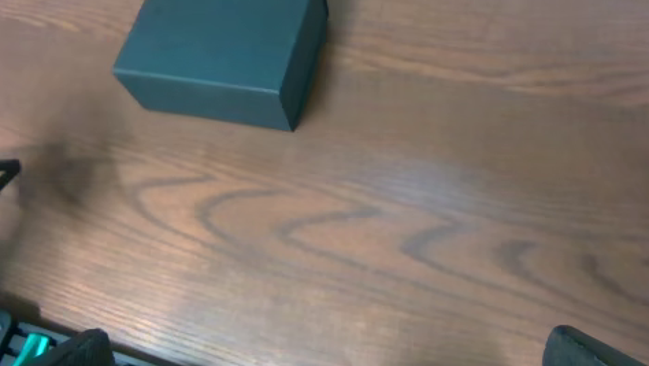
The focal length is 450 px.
Along the camera's viewing axis, the point at (215, 342) is 17.4 in out.
In this image, the depth of the point at (155, 258) is roughly 19.2 in.
In camera coordinates, the point at (540, 78) has a depth of 20.5 in.
In camera coordinates, the point at (368, 280) has a depth of 17.7 in.
